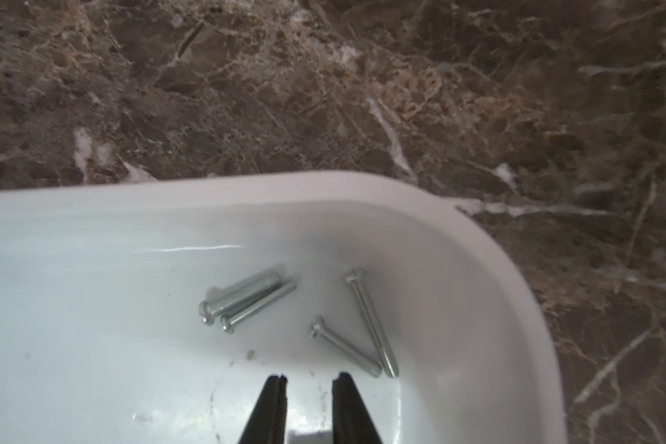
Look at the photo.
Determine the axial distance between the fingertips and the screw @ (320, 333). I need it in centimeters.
Roughly 3.3 centimeters.
